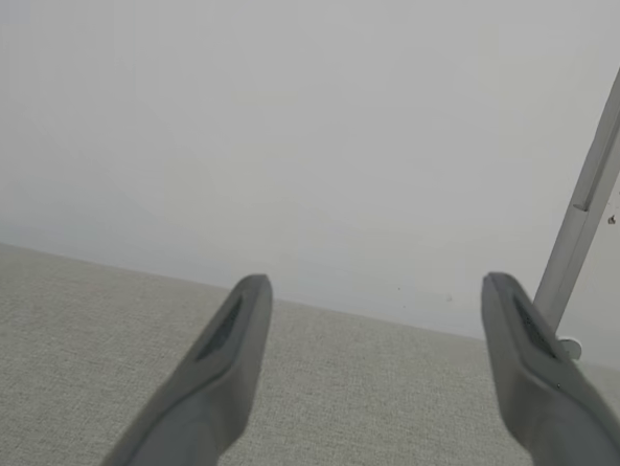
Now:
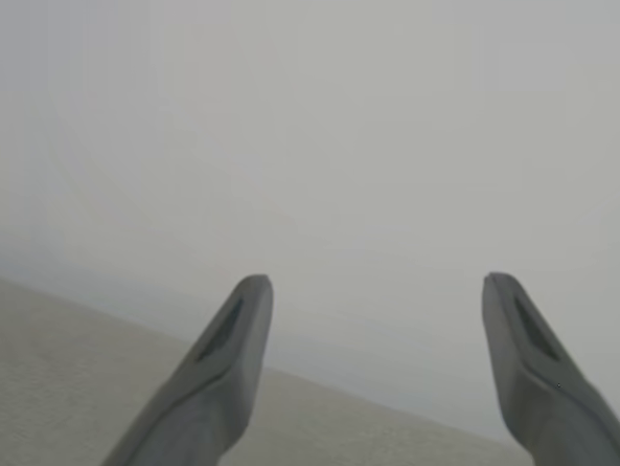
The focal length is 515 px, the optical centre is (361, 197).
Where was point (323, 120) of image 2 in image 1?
[233, 63]
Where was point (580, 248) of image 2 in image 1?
[468, 160]
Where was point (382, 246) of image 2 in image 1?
[298, 175]
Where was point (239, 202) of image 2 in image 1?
[163, 146]
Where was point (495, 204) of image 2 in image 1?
[393, 127]
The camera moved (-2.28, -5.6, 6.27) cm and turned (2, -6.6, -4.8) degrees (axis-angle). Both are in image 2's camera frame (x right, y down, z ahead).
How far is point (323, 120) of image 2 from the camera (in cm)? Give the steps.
Match in image 1: (233, 63)
Lens distortion: small
Without the rotation = (233, 63) rotated by (-2, 6.6, 4.8) degrees = (306, 77)
Shift in y = 77 - 120 = -43 px
Pixels from centre = 77 - 197 = -120 px
Depth = (focal length * move down - pixels from centre * move ahead) / shift = (515 * (-5.6) - (-120) * 6.27) / (-43) = (-2884 - (-752.4)) / (-43) = -2131.6 / (-43) = 49.6 cm
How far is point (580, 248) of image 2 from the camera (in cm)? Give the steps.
Match in image 1: (468, 160)
Lens distortion: small
Without the rotation = (468, 160) rotated by (-2, 6.6, 4.8) degrees = (533, 189)
Shift in y = 189 - 248 = -59 px
Pixels from centre = 189 - 197 = -8 px
Depth = (focal length * move down - pixels from centre * move ahead) / shift = (515 * (-5.6) - (-8) * 6.27) / (-59) = (-2884 - (-50.16)) / (-59) = -2833.84 / (-59) = 48.0 cm
